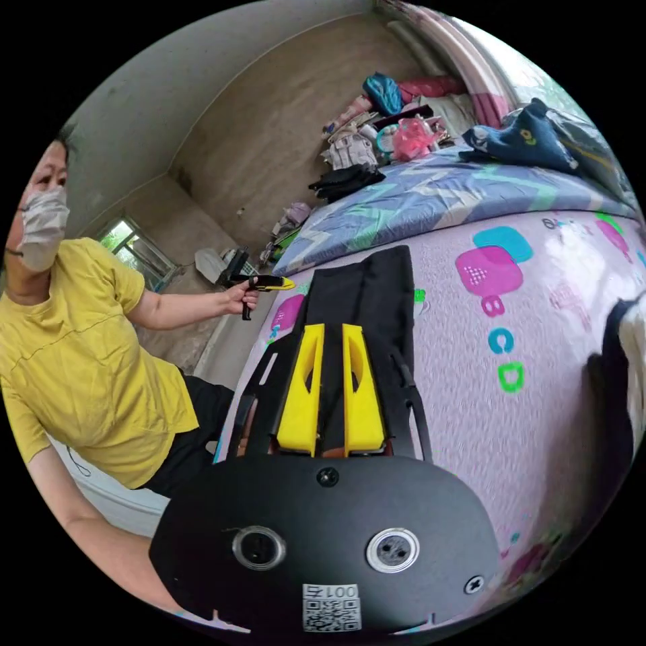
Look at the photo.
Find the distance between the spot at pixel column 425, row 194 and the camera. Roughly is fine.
47 centimeters
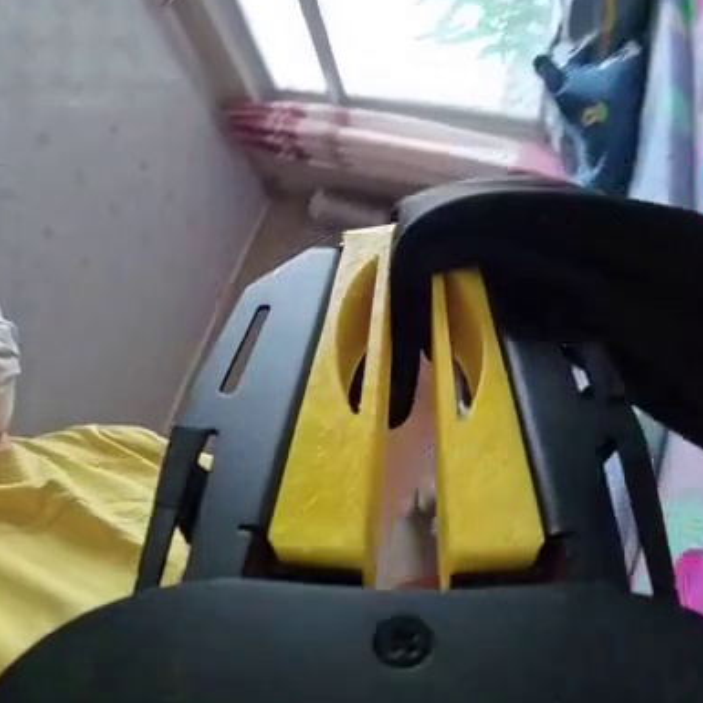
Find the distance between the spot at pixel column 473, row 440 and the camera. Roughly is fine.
8 centimeters
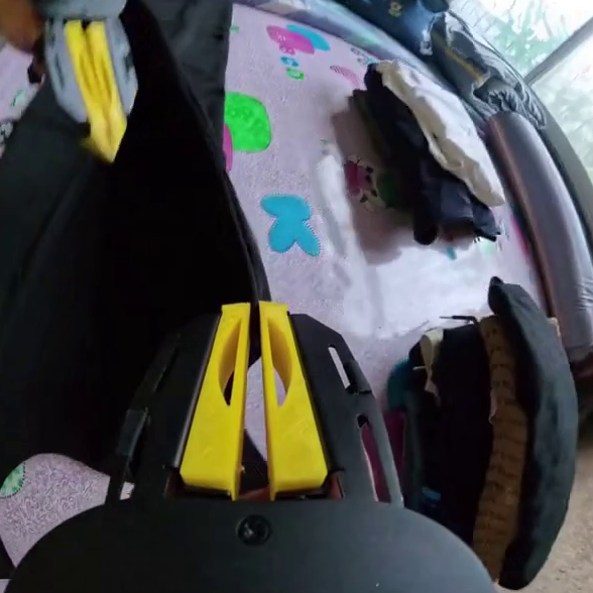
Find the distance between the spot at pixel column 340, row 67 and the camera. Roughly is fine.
63 centimeters
